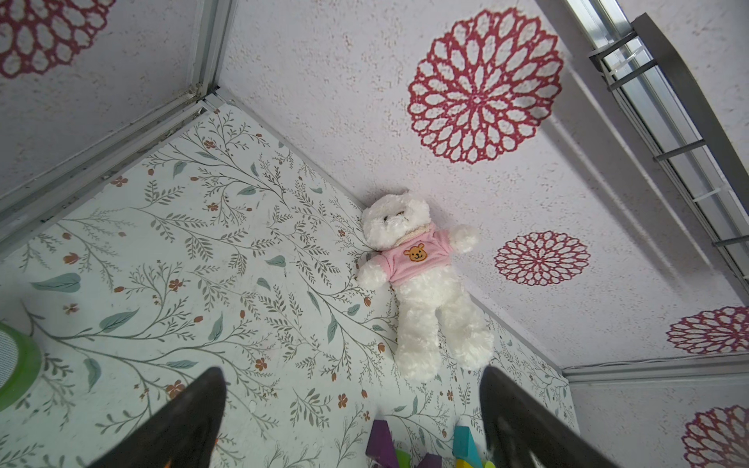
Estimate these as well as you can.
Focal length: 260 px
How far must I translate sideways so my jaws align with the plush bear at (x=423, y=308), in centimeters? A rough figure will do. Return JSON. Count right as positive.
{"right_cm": 11}
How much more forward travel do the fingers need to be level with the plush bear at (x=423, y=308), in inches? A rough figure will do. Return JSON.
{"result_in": 11}
